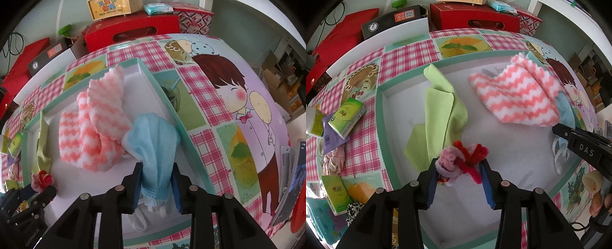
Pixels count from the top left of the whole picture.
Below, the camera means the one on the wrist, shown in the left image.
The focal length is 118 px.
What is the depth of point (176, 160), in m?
0.130
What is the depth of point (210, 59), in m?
0.189
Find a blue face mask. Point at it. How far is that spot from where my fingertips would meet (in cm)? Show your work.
Where the fingertips would meet: pixel (155, 167), depth: about 12.9 cm
Blue face mask: pixel (155, 143), depth: about 9.7 cm
Ahead = object depth - fingertip depth = 9.7 - 12.9 = -3.2 cm
Right of the fingertips: about -0.1 cm
Down from the fingertips: about -2.9 cm
Straight-line distance = sqrt(ahead^2 + right^2 + down^2) = sqrt((-3.2)^2 + (-0.1)^2 + (-2.9)^2) = 4.3 cm
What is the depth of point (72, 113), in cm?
15.0
